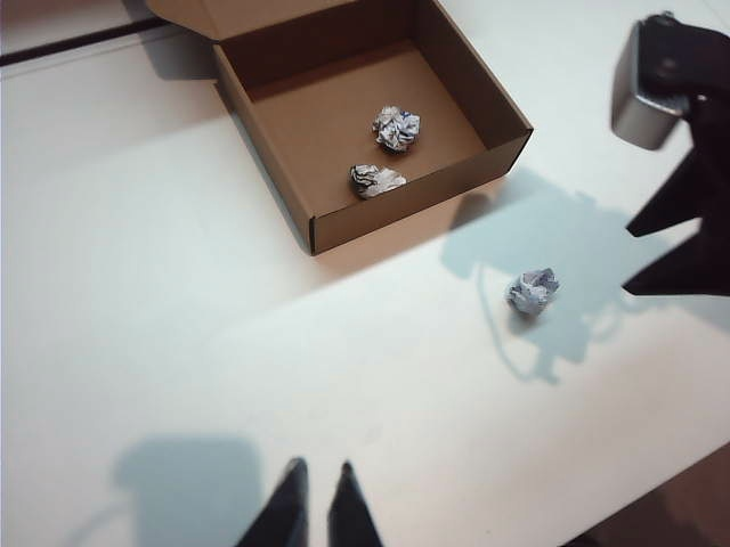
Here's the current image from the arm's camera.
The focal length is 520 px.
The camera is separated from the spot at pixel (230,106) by 488 mm.
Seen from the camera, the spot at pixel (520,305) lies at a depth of 427 mm.
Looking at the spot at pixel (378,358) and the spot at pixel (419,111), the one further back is the spot at pixel (419,111).
